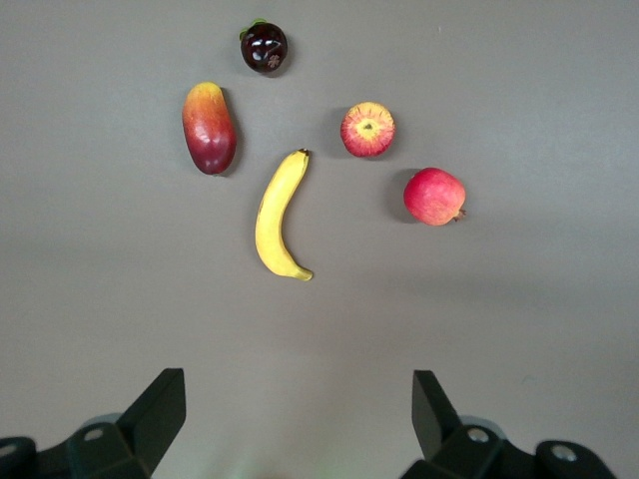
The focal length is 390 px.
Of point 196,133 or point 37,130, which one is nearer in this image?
point 196,133

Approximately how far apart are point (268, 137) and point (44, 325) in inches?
19.01

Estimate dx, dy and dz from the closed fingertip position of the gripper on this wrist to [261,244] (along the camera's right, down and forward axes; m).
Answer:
(-0.077, -0.061, 0.388)

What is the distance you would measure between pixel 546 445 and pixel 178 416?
0.122 meters

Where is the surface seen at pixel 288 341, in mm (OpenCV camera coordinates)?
(-55, 157, 619)

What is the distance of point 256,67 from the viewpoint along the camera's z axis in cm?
50.2

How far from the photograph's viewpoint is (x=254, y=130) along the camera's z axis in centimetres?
55.5

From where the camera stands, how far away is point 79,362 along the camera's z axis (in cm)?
64.3

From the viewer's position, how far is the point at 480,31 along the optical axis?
1.682 feet

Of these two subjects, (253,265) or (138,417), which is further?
(253,265)

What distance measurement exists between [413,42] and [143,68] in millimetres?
378

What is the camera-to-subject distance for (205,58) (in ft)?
1.762

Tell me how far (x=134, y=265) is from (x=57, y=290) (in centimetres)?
13.8

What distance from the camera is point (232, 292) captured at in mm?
607

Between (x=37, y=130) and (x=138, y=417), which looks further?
(x=37, y=130)

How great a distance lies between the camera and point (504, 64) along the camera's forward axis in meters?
0.519

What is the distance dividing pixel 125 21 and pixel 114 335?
475mm

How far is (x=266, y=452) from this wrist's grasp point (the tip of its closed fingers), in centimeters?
58.5

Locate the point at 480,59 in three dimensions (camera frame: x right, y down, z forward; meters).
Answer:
(0.214, -0.250, 0.519)

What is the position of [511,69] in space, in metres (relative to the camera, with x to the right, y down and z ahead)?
(0.256, -0.237, 0.520)

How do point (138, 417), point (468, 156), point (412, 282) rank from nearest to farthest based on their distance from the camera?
1. point (138, 417)
2. point (468, 156)
3. point (412, 282)

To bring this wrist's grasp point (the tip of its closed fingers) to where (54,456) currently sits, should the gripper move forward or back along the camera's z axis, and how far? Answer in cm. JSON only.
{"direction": "back", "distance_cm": 6.1}

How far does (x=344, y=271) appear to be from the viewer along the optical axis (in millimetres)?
591

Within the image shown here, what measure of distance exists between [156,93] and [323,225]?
0.306 meters

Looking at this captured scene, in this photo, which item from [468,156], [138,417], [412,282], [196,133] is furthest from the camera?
[412,282]

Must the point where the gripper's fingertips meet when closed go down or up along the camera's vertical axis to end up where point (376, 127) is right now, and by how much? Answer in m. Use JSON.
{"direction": "up", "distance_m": 0.208}

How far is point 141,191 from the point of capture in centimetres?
58.1
